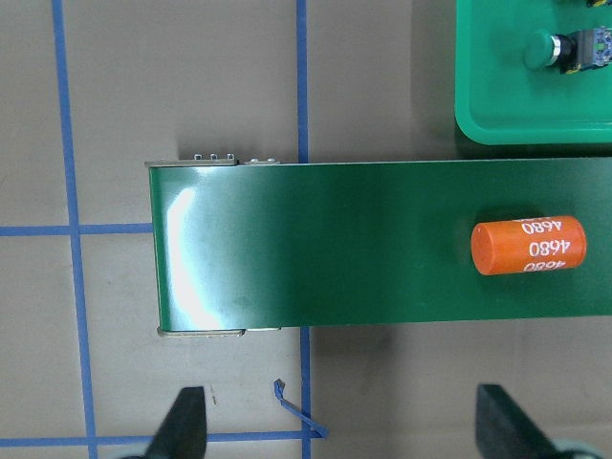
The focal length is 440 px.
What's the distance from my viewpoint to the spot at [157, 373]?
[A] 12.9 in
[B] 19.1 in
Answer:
[B] 19.1 in
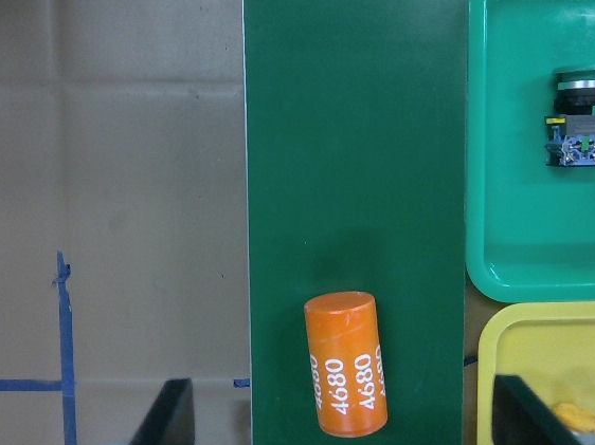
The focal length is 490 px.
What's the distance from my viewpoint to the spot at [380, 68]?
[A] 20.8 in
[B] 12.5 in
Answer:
[B] 12.5 in
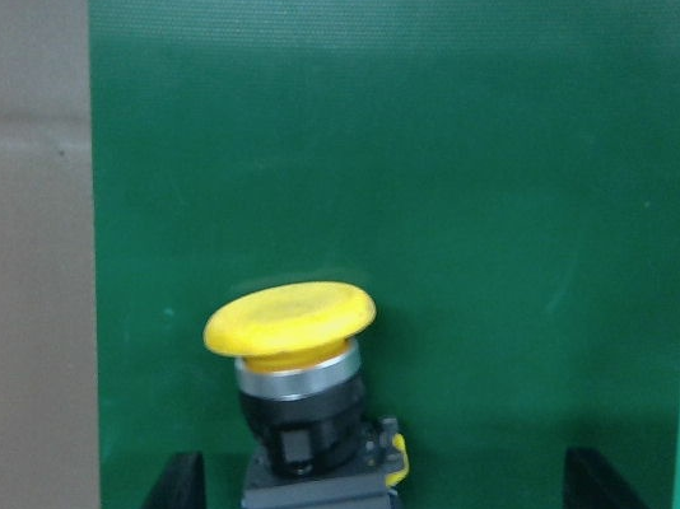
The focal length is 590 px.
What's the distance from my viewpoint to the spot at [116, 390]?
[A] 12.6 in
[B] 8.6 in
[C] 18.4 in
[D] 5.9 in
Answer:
[D] 5.9 in
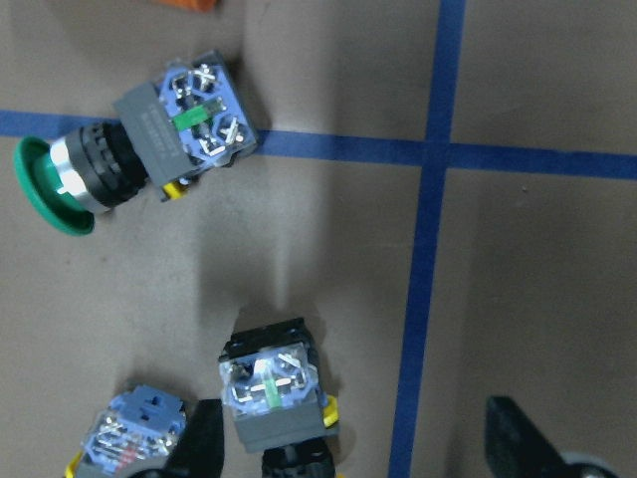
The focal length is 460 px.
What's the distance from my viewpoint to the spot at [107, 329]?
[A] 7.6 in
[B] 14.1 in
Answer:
[A] 7.6 in
